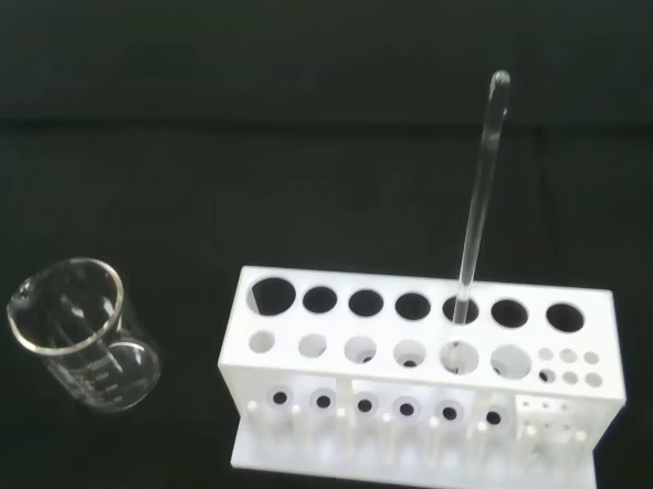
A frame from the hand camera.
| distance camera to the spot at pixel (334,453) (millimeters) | 440 |
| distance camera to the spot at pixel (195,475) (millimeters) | 444 |
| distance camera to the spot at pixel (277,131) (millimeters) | 635 |
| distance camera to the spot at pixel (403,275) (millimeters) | 528 |
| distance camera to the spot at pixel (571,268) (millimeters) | 521 |
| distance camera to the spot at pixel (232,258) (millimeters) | 549 |
